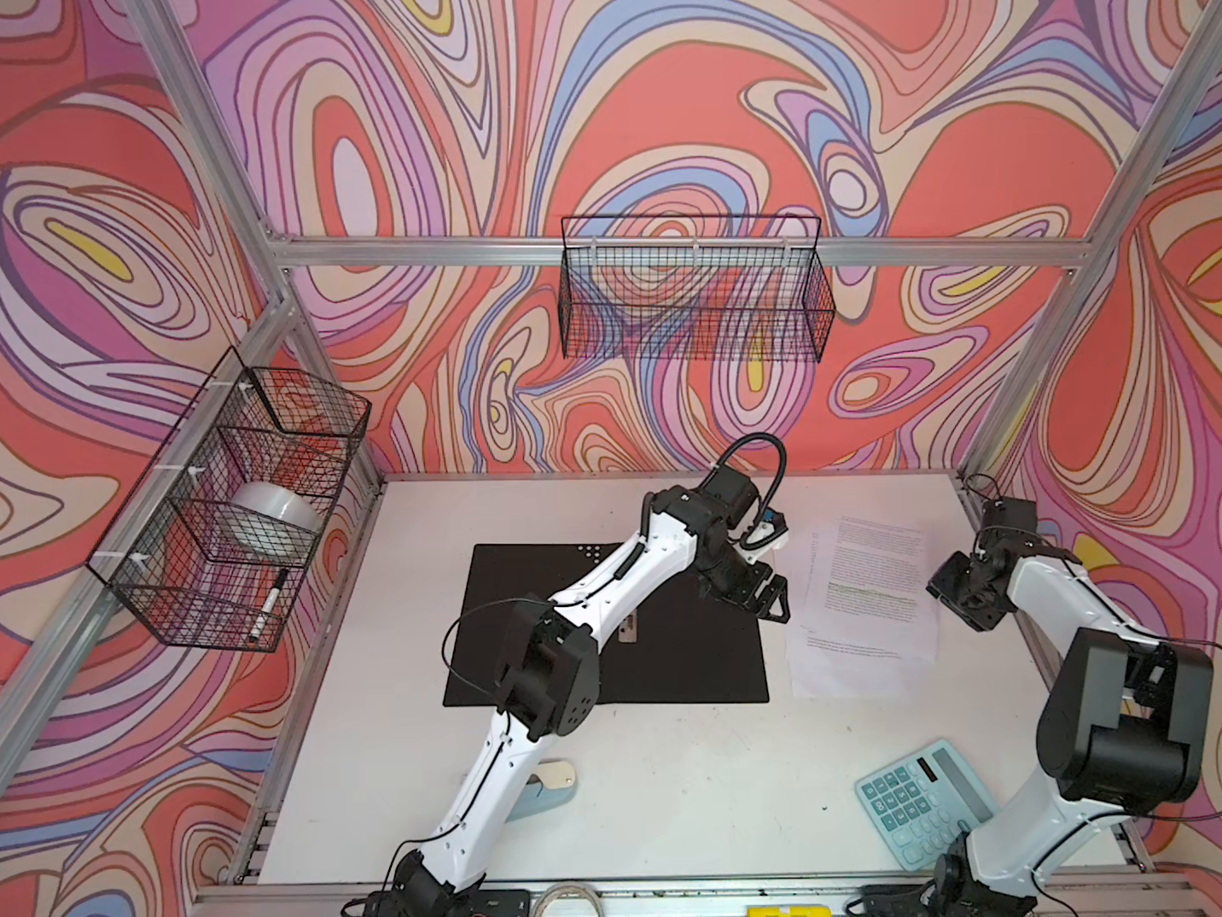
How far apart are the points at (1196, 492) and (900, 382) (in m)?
0.486
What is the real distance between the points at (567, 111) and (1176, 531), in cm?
94.4
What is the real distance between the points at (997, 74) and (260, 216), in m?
0.992
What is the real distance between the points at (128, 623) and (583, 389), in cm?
73.4
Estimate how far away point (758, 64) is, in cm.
78.4
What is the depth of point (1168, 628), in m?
0.804
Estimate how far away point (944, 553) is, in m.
1.127
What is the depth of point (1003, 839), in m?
0.612
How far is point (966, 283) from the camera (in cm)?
98.9
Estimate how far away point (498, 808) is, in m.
0.628
